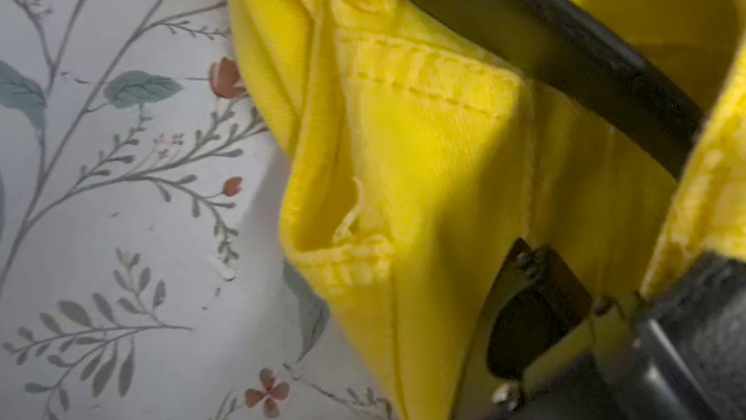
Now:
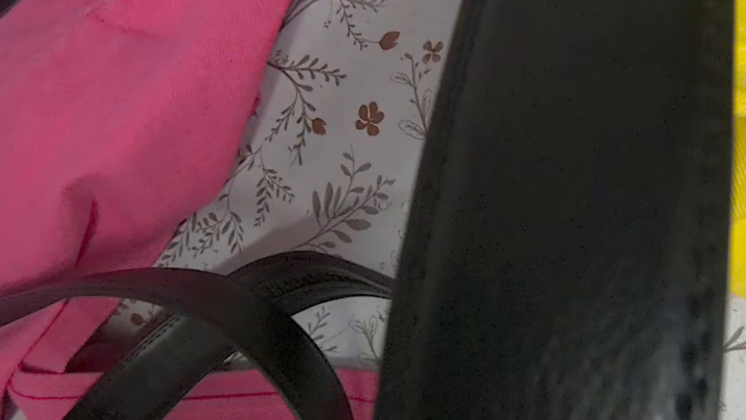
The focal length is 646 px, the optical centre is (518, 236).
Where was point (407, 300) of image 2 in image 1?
moved
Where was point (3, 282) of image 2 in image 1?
out of view
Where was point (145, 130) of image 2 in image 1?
out of view
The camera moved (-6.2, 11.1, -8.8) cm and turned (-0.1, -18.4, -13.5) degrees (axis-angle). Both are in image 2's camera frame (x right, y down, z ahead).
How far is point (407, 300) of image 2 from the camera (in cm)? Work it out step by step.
Match in image 1: it moved, so can't triangulate
Estimated depth ≈ 7.5 cm
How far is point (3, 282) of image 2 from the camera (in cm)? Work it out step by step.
Match in image 1: out of view, so can't triangulate
Estimated depth ≈ 30.2 cm
